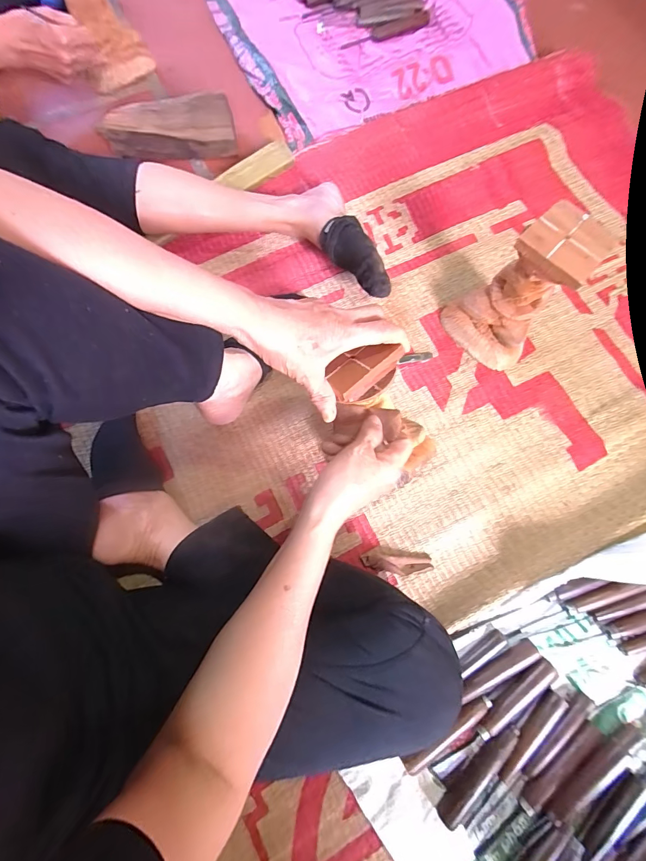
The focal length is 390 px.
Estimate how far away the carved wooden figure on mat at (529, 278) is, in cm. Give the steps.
Opposite edges: (586, 213), (465, 352)
Physical size ≈ 22.6 cm
Size in pixels = √((586 − 465)² + (352 − 213)²) = 184 px
Depth = focal length × physical size ÷ size in pixels = 390 × 22.6 ÷ 184 = 47.9 cm
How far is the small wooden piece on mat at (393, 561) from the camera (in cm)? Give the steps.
Opposite edges: (361, 556), (432, 568)
Physical size ≈ 8.8 cm
Size in pixels = √((432 − 361)² + (568 − 556)²) = 72 px
Depth = focal length × physical size ÷ size in pixels = 390 × 8.8 ÷ 72 = 47.7 cm
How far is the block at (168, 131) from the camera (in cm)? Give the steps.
Opposite edges: (102, 135), (233, 118)
Physical size ≈ 20.5 cm
Size in pixels = √((233 − 102)² + (135 − 118)²) = 132 px
Depth = focal length × physical size ÷ size in pixels = 390 × 20.5 ÷ 132 = 60.6 cm
